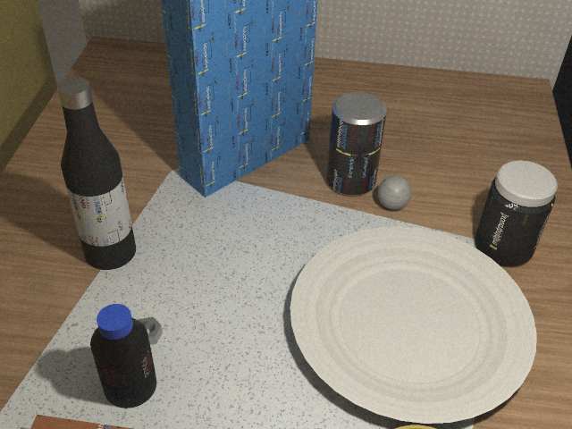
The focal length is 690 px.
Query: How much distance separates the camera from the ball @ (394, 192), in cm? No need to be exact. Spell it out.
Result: Eighty-five centimetres
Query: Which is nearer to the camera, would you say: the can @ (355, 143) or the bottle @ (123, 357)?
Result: The bottle
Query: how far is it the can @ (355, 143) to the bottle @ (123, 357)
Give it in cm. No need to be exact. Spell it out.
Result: Thirty-eight centimetres
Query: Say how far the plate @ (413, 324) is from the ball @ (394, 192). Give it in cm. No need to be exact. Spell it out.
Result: Eighteen centimetres
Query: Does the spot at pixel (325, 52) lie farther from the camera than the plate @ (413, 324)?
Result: Yes
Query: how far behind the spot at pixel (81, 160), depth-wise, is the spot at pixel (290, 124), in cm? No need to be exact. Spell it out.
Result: Twenty-four centimetres
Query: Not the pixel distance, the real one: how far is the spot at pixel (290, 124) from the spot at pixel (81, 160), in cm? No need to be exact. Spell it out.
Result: Thirty-two centimetres
